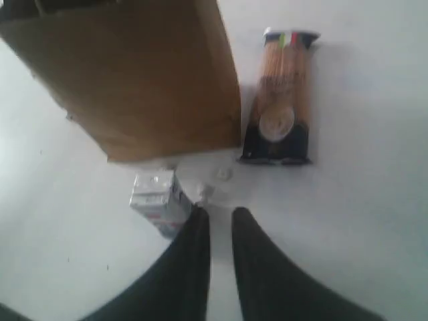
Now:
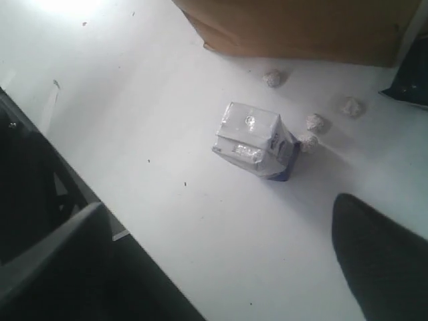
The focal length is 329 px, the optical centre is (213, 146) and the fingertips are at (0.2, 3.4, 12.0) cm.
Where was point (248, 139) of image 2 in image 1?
[155, 190]
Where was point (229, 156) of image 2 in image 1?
[143, 207]
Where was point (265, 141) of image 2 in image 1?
[168, 188]
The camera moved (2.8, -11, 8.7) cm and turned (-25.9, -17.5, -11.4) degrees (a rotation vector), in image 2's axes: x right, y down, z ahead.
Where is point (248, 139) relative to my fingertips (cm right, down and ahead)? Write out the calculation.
Match in image 1: (155, 190)
Lens distortion: small
Corrected for the turn = (155, 190) rotated by (25.9, 17.5, 11.4) degrees = (265, 35)
Parallax in y = 35 - 139 = -104 px
Pixels from centre = 35 - 146 = -111 px
Depth = (focal length · move down - pixels from centre · move ahead) / parallax = (329 · (-11) - (-111) · 8.7) / (-104) = (-3619 - (-965.7)) / (-104) = -2653.3 / (-104) = 25.5 cm
Right of the camera = (x - centre x) · depth / focal length = (248 - 213) · 25.5 / 329 = 2.7 cm
Down from the camera = (y - centre y) · depth / focal length = (139 - 146) · 25.5 / 329 = -0.5 cm
Offset = (right, down, depth) - fingertips = (2.7, -0.5, 25.5) - (0.2, 3.4, 12.0) = (2.5, -3.9, 13.5) cm
Between the fingers? no
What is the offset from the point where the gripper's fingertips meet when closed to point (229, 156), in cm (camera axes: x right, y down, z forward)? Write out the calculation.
Match in image 1: (143, 207)
Lens distortion: small
Corrected for the turn = (143, 207) rotated by (25.9, 17.5, 11.4) degrees = (250, 50)
Parallax in y = 50 - 156 = -106 px
Pixels from centre = 50 - 146 = -96 px
Depth = (focal length · move down - pixels from centre · move ahead) / parallax = (329 · (-11) - (-96) · 8.7) / (-106) = (-3619 - (-835.2)) / (-106) = -2783.8 / (-106) = 26.3 cm
Right of the camera = (x - centre x) · depth / focal length = (229 - 213) · 26.3 / 329 = 1.3 cm
Down from the camera = (y - centre y) · depth / focal length = (156 - 146) · 26.3 / 329 = 0.8 cm
Offset = (right, down, depth) - fingertips = (1.3, 0.8, 26.3) - (0.2, 3.4, 12.0) = (1.1, -2.6, 14.3) cm
Between the fingers? no
